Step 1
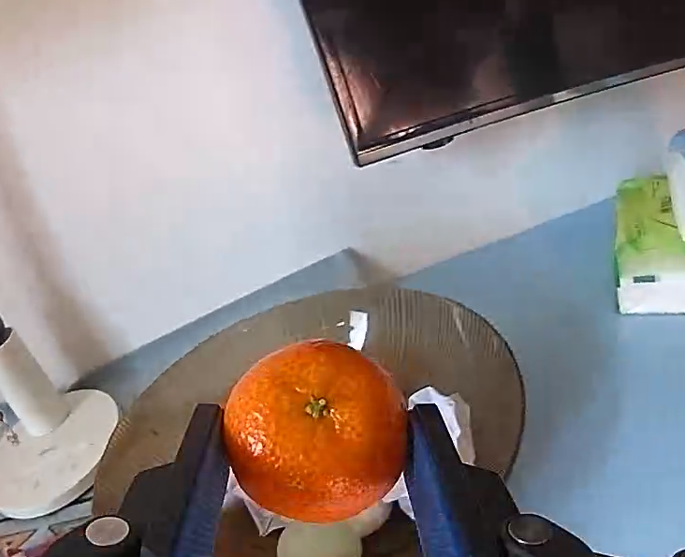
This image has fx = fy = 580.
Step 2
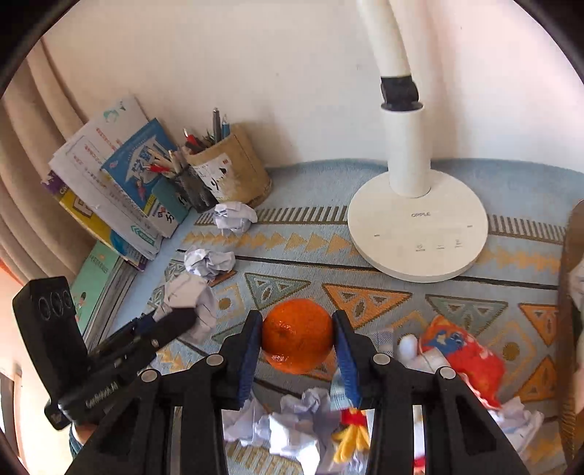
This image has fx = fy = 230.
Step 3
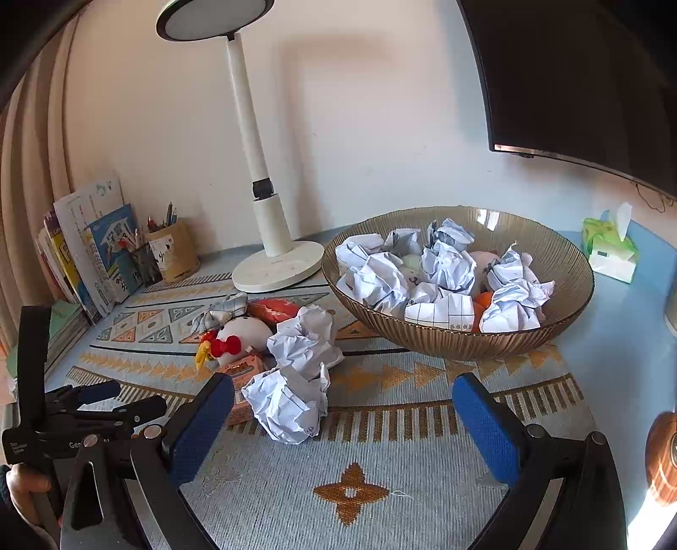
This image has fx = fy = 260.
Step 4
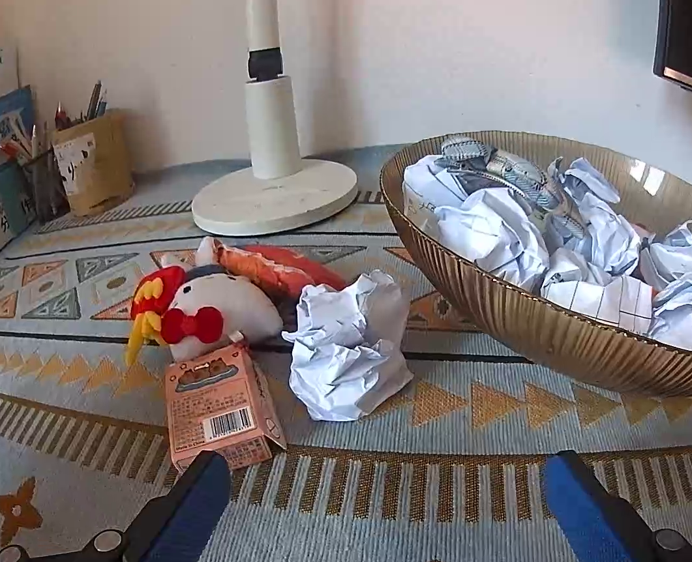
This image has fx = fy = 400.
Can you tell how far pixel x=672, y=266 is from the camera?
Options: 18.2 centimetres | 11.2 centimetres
18.2 centimetres
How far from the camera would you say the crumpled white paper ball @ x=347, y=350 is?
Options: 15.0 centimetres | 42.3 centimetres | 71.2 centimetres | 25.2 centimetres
15.0 centimetres
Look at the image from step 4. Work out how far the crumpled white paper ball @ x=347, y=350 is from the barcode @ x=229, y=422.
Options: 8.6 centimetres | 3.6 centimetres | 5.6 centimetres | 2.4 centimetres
5.6 centimetres
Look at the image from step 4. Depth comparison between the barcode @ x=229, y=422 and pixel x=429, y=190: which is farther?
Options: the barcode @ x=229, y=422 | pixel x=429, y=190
pixel x=429, y=190
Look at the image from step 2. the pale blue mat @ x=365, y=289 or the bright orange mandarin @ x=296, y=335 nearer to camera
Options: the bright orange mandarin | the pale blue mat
the bright orange mandarin
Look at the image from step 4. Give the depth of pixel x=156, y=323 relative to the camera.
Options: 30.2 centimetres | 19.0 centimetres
19.0 centimetres
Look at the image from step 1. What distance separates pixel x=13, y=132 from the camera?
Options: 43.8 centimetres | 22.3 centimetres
43.8 centimetres
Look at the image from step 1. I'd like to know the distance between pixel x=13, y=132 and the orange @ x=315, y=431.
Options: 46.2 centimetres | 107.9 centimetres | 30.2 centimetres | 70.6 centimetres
46.2 centimetres
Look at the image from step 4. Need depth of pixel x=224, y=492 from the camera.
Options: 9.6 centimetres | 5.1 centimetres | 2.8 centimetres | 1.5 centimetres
9.6 centimetres
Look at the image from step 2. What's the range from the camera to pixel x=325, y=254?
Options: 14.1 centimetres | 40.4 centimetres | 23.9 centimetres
23.9 centimetres
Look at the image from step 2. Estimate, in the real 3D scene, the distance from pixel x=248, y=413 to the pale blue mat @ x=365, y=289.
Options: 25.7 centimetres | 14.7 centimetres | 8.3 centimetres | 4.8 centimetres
14.7 centimetres
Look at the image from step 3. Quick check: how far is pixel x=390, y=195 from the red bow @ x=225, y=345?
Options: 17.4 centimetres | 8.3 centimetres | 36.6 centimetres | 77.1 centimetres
36.6 centimetres
